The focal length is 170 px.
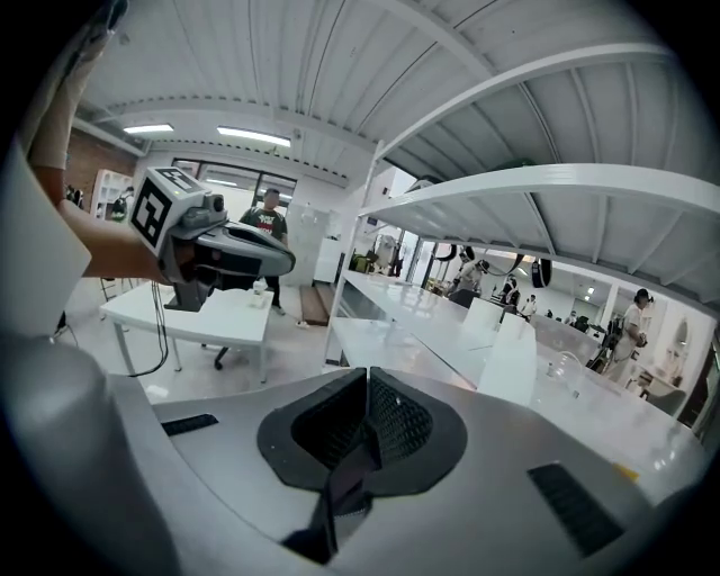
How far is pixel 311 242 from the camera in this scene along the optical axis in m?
3.866

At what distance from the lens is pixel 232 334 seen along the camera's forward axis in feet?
1.806

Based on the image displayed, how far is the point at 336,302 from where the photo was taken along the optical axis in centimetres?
126.9

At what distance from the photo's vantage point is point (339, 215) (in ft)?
13.157

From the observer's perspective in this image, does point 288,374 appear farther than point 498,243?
Yes

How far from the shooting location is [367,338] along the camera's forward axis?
3.591ft

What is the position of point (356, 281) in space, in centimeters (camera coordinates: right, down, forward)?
(-6.2, -2.9, 95.8)

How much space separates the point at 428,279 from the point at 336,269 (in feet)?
12.379

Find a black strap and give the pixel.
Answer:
(345, 487)

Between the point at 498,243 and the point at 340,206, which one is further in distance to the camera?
the point at 340,206

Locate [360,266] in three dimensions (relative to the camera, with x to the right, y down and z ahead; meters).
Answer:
(-0.159, -0.516, 4.181)

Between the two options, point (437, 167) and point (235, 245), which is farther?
point (437, 167)

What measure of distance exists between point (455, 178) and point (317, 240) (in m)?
3.435

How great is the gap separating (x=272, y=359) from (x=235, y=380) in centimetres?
43.9

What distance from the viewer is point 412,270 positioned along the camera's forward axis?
4.812 feet

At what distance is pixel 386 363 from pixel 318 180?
4.563 m

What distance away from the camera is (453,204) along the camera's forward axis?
57.3 centimetres

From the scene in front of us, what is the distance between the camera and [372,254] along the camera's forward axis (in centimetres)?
495.8
